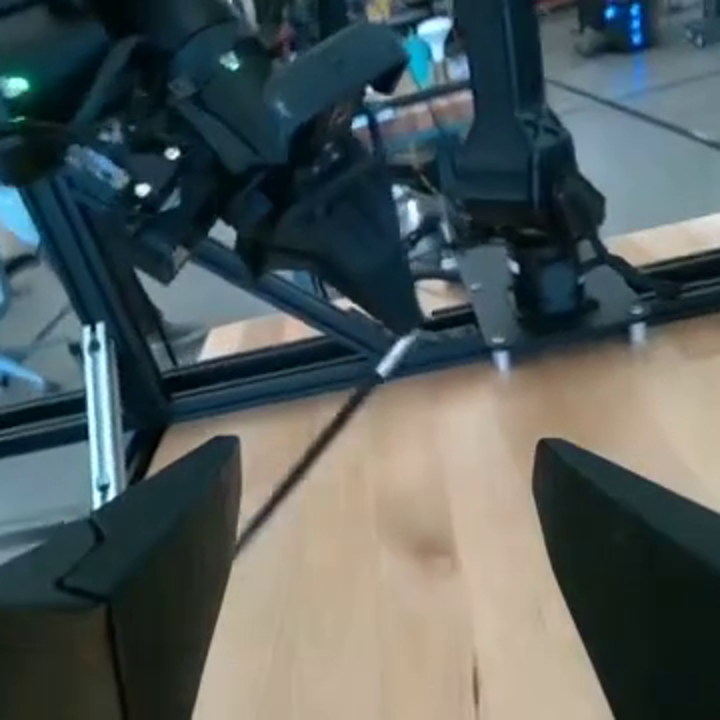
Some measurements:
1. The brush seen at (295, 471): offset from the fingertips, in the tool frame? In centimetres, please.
3.9 centimetres to the left, 19.1 centimetres down, 32.0 centimetres forward
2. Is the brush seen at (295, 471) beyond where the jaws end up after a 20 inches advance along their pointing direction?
No
